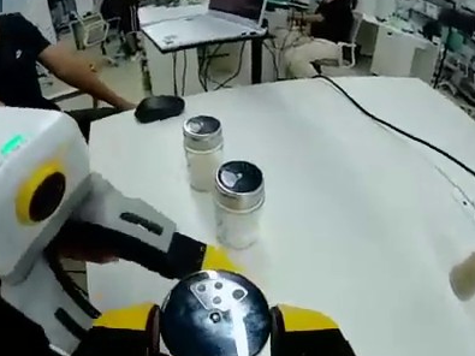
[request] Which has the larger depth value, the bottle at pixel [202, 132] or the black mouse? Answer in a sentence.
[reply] Of the bottle at pixel [202, 132] and the black mouse, the more remote from the camera is the black mouse.
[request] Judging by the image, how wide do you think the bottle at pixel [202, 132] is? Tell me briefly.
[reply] The bottle at pixel [202, 132] is roughly 4.1 cm across.
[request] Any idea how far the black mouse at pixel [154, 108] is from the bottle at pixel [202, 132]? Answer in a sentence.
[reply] The distance of the black mouse at pixel [154, 108] from the bottle at pixel [202, 132] is about 23.0 cm.
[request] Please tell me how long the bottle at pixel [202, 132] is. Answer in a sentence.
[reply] The object referred to as the bottle at pixel [202, 132] is roughly 9.4 cm long.
